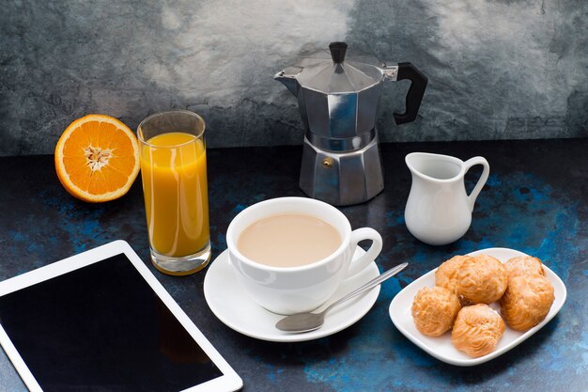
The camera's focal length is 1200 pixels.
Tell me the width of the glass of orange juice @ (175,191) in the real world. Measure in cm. 5.7 centimeters
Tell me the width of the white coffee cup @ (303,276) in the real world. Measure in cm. 9.6 centimeters
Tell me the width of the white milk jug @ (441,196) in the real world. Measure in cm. 8.3 centimeters
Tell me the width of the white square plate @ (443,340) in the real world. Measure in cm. 9.2 centimeters
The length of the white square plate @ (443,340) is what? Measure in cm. 14.2 centimeters
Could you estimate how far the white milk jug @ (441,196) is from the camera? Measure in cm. 107.9 centimeters
